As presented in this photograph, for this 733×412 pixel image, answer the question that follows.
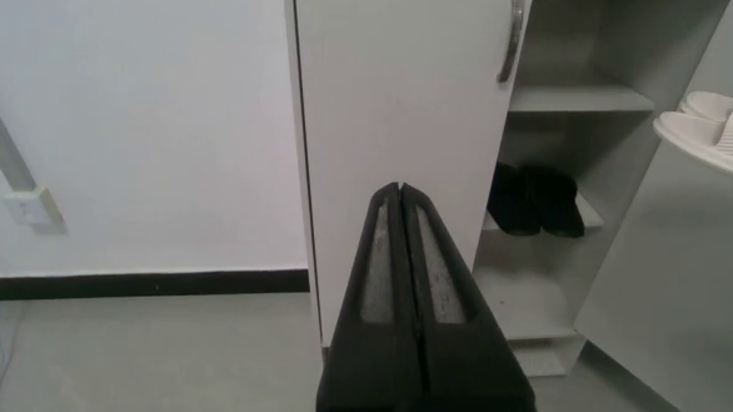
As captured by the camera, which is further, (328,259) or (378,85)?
(328,259)

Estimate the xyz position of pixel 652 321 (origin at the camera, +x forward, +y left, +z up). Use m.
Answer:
(0.689, -0.492, -0.198)

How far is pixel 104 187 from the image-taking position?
882 millimetres

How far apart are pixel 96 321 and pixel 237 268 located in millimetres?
359

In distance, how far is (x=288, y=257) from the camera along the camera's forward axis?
1.018 meters

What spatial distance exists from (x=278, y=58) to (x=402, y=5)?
372 millimetres

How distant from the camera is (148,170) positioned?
87.0cm

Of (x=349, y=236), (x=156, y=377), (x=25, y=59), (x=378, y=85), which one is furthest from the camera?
(x=156, y=377)

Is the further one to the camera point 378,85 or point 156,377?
point 156,377

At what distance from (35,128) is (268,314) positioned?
2.067 ft

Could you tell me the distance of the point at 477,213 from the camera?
0.628 metres

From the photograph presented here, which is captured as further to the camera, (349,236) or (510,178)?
(510,178)

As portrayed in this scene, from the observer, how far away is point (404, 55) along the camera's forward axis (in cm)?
48.8

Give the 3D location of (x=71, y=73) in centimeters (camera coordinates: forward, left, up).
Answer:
(75.8, 55.2, 24.9)

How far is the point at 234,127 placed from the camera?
83.0 cm

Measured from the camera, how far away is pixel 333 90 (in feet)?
1.649

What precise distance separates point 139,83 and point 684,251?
984 millimetres

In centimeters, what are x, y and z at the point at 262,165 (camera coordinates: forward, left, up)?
(87.9, 22.6, 8.6)

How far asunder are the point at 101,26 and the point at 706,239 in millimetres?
1044

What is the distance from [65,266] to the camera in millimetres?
988

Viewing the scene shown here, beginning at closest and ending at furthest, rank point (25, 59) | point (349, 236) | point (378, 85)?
point (378, 85)
point (349, 236)
point (25, 59)

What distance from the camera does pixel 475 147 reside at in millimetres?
564

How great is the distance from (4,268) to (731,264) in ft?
4.820
